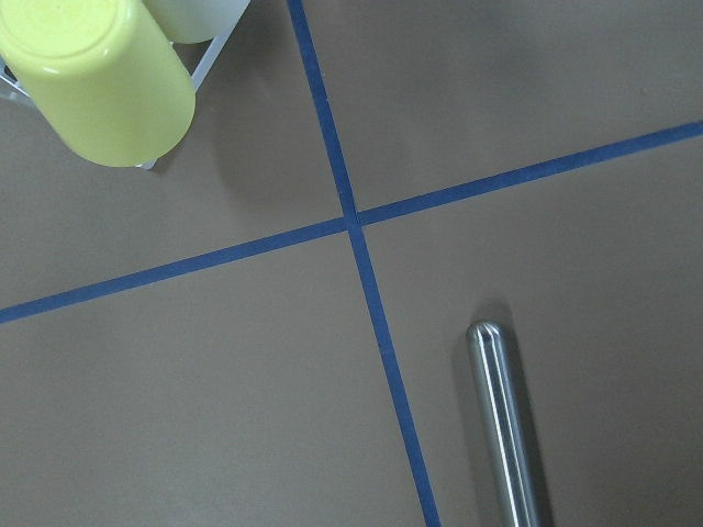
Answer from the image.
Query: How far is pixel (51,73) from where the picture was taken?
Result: about 198 millimetres
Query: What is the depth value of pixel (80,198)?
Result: about 360 millimetres
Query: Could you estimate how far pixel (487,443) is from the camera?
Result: about 345 millimetres
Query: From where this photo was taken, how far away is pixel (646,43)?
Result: about 330 millimetres
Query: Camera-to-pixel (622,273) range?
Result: about 338 millimetres
